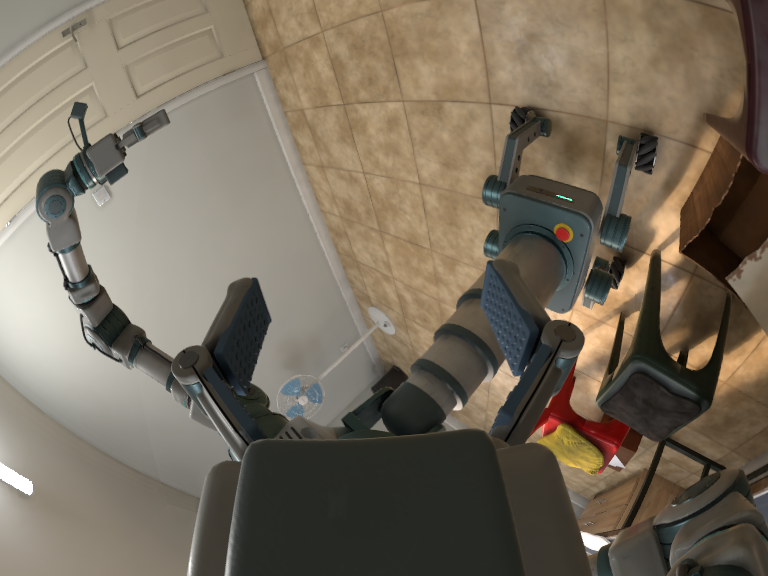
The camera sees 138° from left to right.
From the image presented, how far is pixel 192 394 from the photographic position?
8.9cm

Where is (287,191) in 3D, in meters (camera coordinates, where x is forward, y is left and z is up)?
(2.103, 0.676, 0.676)

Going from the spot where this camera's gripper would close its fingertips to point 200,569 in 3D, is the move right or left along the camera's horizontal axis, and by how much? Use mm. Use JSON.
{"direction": "left", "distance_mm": 26}

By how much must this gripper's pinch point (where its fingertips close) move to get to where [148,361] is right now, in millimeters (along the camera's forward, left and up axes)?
(352, 449, -141)

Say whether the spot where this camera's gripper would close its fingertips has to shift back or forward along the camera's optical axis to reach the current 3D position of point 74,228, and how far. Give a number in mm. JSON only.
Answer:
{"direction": "forward", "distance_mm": 190}

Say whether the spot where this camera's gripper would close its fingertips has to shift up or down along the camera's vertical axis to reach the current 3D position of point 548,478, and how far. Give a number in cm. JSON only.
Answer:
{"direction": "down", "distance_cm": 3.3}

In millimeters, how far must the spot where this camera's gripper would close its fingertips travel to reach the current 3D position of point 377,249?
1992

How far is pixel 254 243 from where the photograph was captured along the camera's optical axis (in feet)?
6.802

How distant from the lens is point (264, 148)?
6.064ft

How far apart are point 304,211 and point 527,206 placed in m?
1.893

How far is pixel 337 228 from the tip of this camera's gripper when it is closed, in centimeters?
227.1

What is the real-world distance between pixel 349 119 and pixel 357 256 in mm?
1122

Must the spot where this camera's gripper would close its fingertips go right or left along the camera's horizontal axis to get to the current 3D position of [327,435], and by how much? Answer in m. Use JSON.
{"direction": "left", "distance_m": 0.075}

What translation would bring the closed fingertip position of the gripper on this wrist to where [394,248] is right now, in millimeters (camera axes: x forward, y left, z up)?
(1817, -69, 244)

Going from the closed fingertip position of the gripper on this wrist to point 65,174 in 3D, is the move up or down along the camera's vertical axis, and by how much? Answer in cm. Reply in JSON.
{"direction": "up", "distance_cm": 17.2}

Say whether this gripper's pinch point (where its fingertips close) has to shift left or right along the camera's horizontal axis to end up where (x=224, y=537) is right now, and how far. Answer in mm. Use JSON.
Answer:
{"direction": "left", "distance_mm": 23}

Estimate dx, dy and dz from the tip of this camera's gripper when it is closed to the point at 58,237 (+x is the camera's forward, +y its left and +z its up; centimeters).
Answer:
(17.0, 49.9, 7.9)

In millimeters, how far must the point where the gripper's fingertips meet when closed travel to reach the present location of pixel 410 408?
397

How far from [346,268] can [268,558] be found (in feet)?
8.848

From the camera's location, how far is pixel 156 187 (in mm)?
1448
